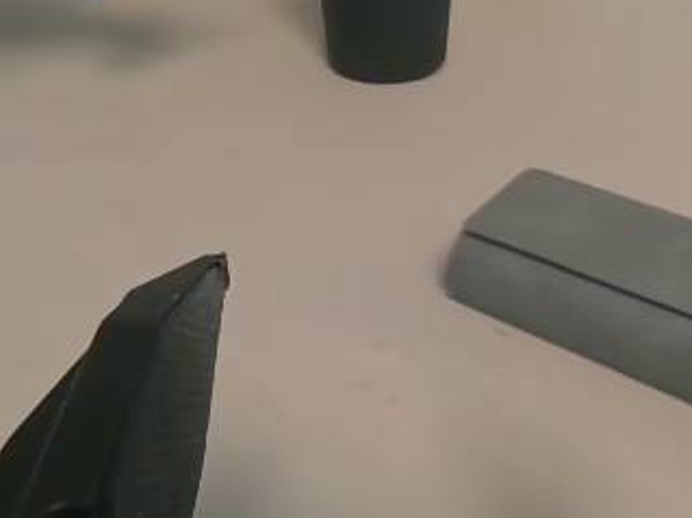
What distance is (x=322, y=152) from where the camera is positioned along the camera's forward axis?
0.372 m

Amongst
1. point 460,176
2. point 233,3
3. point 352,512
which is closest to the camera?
point 352,512

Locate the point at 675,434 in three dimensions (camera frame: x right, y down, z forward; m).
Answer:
(0.097, 0.052, 0.246)

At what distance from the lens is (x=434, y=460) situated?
0.240 metres

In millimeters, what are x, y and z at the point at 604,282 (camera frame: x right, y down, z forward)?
(78, 7, 252)

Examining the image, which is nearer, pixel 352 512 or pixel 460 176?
pixel 352 512

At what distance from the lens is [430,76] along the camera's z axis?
0.430m

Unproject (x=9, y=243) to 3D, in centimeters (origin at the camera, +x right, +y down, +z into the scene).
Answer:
(-12.3, -0.6, 32.0)

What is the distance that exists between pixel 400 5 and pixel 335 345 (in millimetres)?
194

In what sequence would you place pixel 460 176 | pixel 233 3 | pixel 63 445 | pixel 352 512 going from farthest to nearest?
pixel 233 3, pixel 460 176, pixel 352 512, pixel 63 445

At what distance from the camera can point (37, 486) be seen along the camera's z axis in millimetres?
82

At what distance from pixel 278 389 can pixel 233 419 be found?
1.7 cm

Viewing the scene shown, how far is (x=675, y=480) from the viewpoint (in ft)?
0.768

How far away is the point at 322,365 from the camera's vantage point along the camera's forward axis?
26.9 centimetres

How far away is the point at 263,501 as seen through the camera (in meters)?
0.229

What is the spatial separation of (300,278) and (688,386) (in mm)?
134

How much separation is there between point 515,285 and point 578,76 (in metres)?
0.198

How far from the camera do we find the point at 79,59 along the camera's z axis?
0.450 metres

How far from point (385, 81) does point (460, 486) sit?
243mm

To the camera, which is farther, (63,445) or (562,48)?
(562,48)

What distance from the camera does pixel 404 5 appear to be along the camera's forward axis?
399mm

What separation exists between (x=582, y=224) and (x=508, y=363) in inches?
2.03

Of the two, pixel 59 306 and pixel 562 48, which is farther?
pixel 562 48
